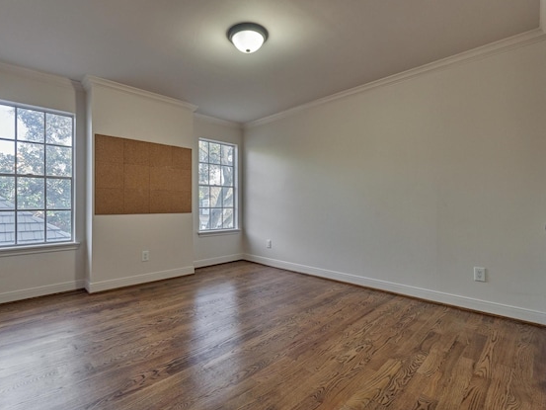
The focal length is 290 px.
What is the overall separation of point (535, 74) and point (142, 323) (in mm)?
4006

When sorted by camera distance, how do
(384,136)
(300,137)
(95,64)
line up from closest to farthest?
(95,64)
(384,136)
(300,137)

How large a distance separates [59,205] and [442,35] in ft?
14.3

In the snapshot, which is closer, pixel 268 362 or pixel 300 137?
pixel 268 362

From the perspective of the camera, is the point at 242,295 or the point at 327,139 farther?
the point at 327,139

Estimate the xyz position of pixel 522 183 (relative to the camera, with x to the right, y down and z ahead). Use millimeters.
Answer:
(2182, -191, 2620)

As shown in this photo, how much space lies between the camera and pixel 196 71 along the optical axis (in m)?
3.17

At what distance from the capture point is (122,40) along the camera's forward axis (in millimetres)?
2524

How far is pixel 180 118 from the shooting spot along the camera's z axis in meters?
4.13

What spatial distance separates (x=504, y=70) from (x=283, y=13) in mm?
2073

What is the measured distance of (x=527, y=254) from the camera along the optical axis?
8.56 ft

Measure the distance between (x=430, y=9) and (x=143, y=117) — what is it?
3.29 metres

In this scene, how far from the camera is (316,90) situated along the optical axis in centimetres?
374

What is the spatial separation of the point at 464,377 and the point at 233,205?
161 inches

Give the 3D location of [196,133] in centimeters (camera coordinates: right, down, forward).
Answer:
(-126, -117, 468)

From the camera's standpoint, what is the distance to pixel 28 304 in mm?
2909

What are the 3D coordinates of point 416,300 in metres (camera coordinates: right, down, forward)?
(1.53, 1.03, 3.18)

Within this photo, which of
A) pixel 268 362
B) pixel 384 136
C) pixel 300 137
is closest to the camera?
pixel 268 362

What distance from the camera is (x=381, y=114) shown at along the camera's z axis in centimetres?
350

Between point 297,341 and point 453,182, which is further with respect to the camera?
point 453,182

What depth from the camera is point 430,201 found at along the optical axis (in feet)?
10.3

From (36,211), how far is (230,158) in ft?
9.73

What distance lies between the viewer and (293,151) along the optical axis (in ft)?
14.7
